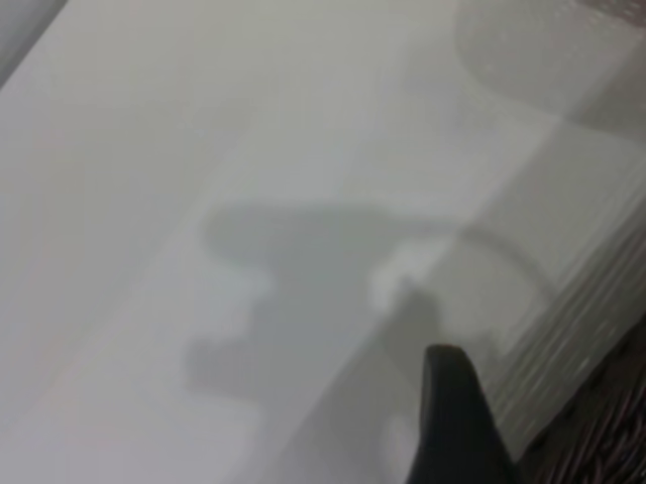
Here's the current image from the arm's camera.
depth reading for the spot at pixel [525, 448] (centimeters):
31.6
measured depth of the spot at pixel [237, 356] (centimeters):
32.1
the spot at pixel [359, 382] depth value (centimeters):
32.1
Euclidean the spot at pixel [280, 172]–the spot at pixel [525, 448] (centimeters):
19.0
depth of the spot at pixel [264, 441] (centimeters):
32.0
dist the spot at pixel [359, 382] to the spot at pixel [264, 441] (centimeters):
5.7
